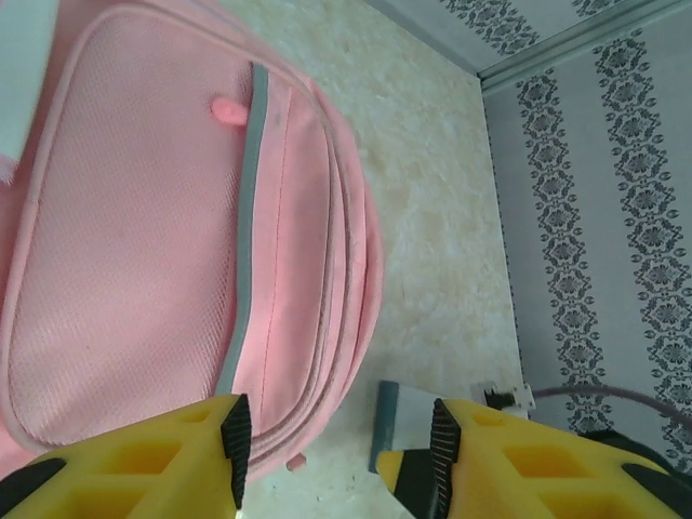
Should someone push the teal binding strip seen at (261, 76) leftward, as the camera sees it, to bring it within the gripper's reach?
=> no
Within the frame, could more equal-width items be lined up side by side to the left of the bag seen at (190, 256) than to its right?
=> no
